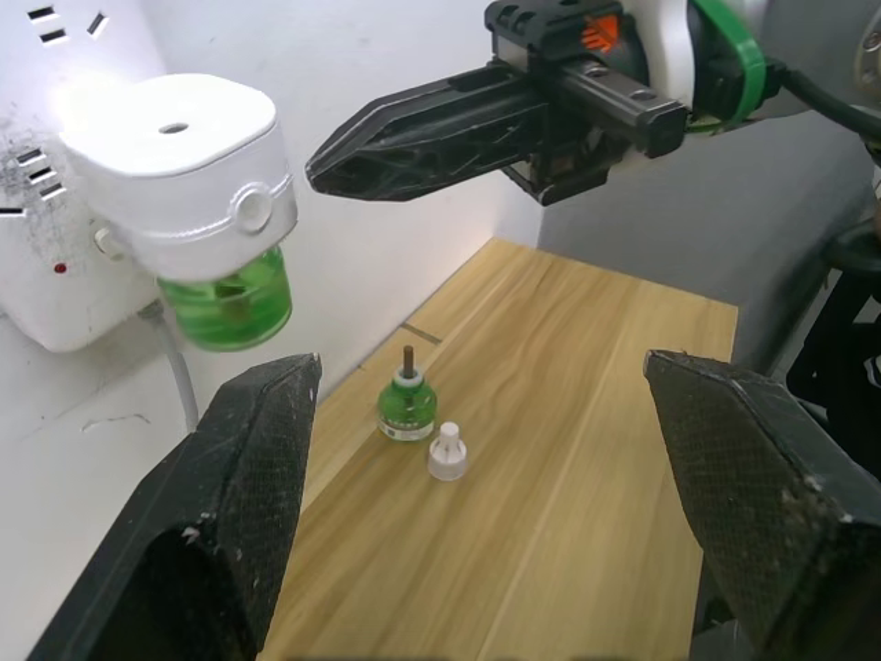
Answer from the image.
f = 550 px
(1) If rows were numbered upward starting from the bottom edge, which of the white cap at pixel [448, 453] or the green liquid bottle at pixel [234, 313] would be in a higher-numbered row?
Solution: the green liquid bottle
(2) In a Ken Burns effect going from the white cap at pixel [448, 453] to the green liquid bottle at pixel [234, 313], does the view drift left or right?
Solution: left
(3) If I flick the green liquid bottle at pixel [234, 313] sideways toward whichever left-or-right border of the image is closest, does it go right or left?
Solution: left
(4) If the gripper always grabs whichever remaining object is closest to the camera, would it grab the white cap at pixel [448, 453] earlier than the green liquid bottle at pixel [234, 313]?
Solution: no
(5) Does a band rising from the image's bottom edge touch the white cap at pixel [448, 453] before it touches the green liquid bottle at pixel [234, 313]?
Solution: yes
